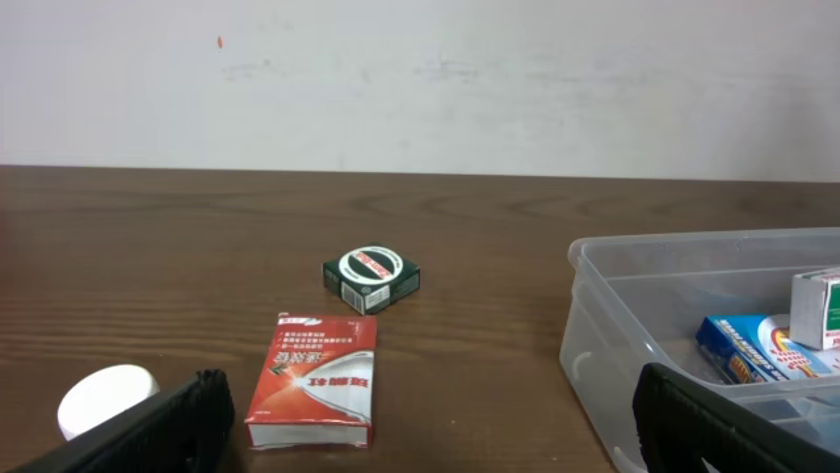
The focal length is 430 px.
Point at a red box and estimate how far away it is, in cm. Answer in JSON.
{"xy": [310, 405], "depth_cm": 24.9}
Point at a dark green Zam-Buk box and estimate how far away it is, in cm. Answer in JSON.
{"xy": [369, 276], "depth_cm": 36.3}
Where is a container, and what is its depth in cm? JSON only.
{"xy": [658, 281], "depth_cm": 31.5}
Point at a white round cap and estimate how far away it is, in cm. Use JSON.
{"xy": [121, 385], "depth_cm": 16.5}
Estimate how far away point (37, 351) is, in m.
0.308
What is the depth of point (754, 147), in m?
0.630
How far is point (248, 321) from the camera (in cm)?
34.8
